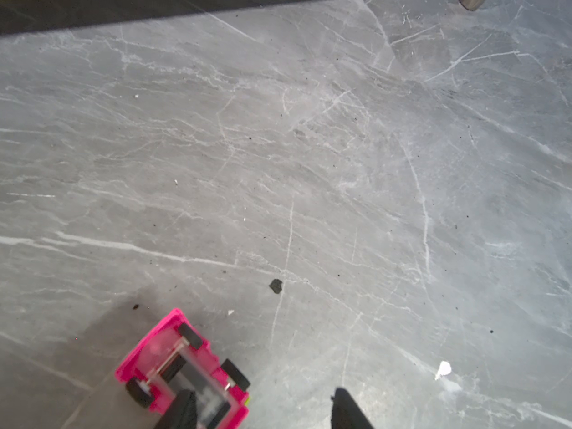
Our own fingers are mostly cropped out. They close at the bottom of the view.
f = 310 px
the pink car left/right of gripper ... left
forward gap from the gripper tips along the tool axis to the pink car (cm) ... 1.9
